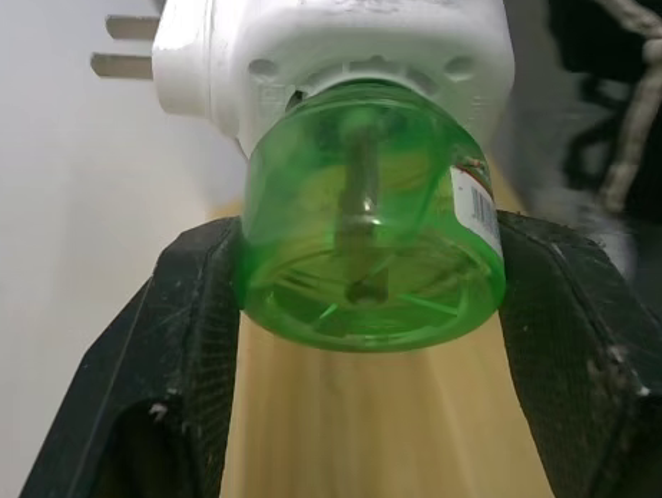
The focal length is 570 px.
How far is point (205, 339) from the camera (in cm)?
6.8
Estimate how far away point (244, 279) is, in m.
0.09
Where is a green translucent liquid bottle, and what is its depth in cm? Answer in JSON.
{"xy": [371, 249], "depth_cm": 7.8}
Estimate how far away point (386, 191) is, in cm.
8.0
